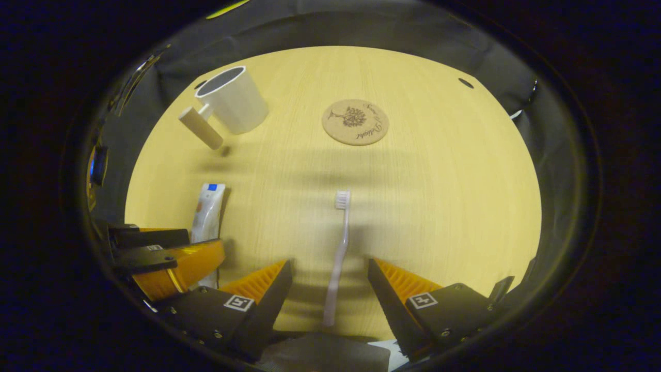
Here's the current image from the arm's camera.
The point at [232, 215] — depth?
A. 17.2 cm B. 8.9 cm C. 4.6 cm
A

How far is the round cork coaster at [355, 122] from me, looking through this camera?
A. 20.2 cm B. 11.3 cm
A

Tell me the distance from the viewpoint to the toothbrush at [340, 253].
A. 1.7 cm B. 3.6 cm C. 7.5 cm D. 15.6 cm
D

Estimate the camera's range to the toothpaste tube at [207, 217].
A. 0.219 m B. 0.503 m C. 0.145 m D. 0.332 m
C

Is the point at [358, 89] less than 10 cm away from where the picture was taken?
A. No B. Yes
A

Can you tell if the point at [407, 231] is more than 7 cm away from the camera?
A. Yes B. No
A

